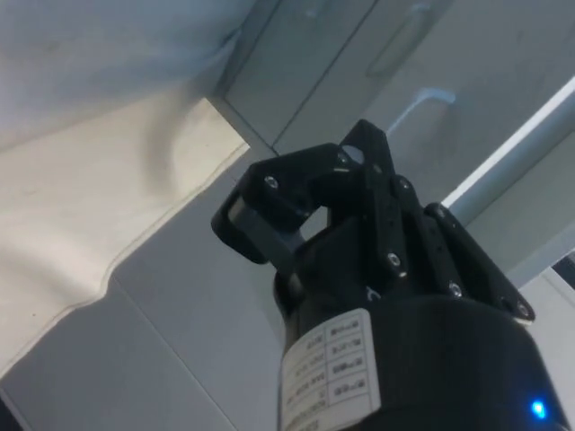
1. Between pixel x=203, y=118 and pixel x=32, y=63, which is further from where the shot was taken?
pixel x=203, y=118
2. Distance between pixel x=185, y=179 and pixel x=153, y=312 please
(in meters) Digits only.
0.76
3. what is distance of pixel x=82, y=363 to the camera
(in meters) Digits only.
1.46
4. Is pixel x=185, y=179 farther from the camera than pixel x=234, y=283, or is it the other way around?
pixel x=234, y=283
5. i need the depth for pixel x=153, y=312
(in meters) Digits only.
1.38
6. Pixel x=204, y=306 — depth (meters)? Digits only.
1.33
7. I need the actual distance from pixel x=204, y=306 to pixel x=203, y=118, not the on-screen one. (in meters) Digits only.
0.79
